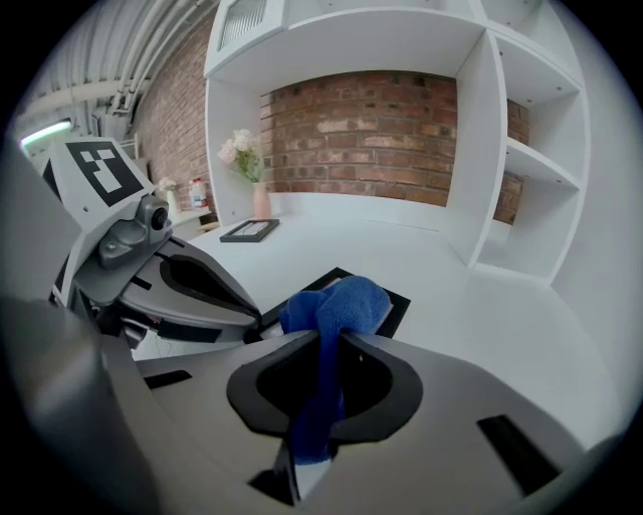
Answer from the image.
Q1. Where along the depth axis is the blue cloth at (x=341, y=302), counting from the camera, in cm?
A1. 11.1cm

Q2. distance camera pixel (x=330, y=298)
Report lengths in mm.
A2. 114mm

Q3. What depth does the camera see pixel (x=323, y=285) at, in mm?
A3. 187mm

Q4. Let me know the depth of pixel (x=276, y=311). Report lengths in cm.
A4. 14.8cm

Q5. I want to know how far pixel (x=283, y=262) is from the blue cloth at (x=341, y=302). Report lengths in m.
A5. 0.173m

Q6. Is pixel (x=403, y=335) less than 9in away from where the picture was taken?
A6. yes

